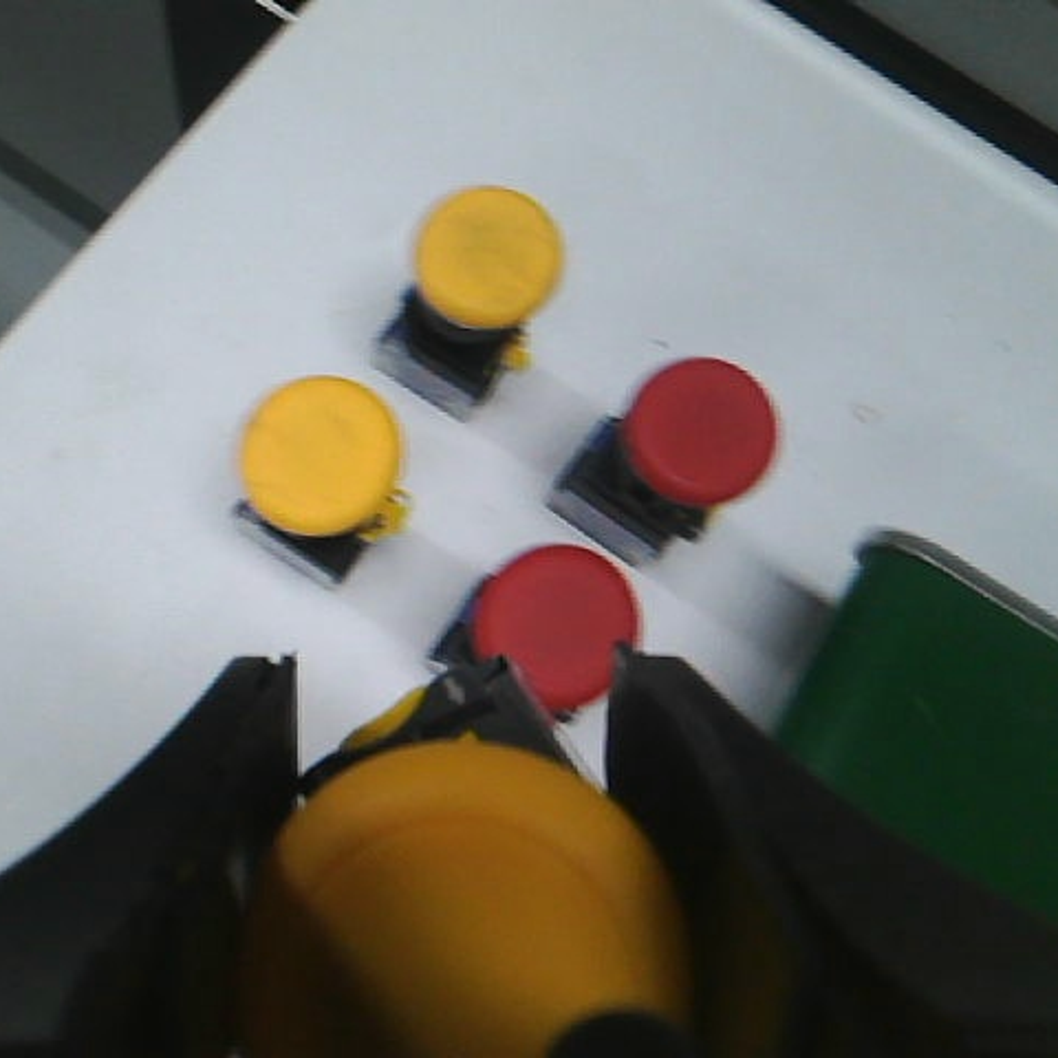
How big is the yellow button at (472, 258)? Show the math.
Actual size ≈ 3.5 cm
Endpoints: (417, 258), (560, 258)
Apparent size = 560 - 417 = 143 px
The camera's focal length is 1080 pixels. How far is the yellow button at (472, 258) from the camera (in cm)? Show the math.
Depth = focal length × actual size / apparent size = 1080 × 3.5 / 143 = 26.4 cm
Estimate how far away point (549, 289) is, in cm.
26.4
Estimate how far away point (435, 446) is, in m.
0.327
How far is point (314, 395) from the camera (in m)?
0.248
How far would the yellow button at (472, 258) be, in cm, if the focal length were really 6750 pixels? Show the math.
Depth = focal length × actual size / apparent size = 6750 × 3.5 / 143 = 165.2 cm
